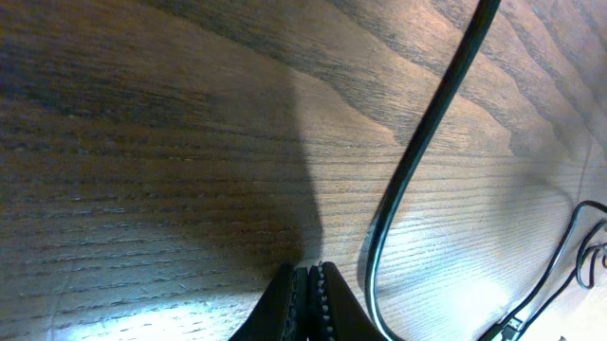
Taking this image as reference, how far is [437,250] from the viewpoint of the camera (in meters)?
0.150

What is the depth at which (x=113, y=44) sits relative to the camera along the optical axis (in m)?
0.048

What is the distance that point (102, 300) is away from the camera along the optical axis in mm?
66

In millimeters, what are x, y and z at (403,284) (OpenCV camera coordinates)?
(46, 54, 146)

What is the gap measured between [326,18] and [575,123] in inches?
7.48

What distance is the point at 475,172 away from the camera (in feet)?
0.447

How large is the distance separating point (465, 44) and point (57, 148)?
0.106m

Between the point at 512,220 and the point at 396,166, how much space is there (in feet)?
0.454

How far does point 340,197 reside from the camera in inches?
3.69

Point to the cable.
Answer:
(416, 151)

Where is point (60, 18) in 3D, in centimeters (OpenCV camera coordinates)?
(-3.5, -2.2, 4.4)

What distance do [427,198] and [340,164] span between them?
0.054 m

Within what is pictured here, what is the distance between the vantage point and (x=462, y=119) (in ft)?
0.365

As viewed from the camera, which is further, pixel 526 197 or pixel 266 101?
pixel 526 197

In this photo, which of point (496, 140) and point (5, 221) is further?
point (496, 140)

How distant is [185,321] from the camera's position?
0.082 meters

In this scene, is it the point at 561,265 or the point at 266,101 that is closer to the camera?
the point at 266,101

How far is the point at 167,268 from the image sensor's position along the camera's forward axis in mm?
72
